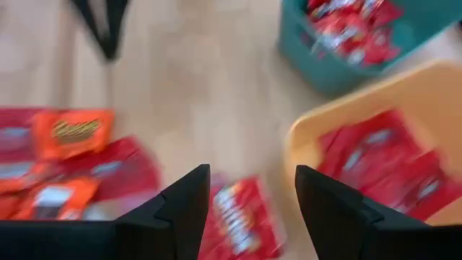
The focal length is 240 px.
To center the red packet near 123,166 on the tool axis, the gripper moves 12.4 cm to the left and 6.4 cm down.
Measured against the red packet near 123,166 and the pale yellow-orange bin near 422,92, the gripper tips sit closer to the red packet.
